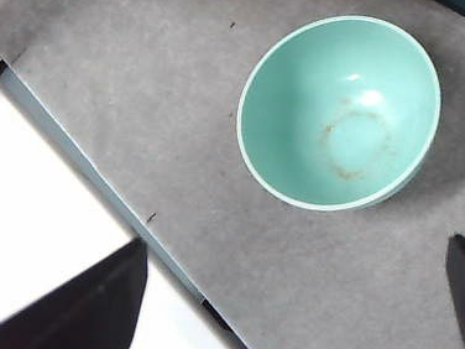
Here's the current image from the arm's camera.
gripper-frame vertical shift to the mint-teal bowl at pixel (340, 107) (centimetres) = down 5.5
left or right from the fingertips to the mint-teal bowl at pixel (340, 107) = right
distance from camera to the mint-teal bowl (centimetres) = 37.4
